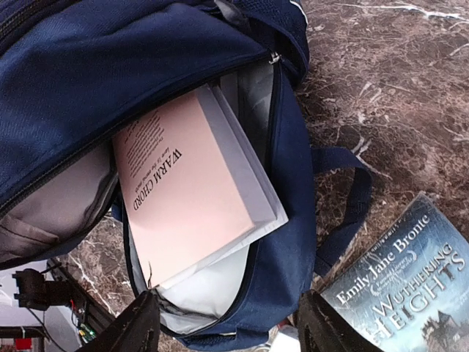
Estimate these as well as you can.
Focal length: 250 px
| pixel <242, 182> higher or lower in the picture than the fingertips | higher |
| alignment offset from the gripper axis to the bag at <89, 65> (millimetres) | 56 left; 91 up |
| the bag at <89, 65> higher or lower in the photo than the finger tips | higher |
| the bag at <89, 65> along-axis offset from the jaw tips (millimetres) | 32 |
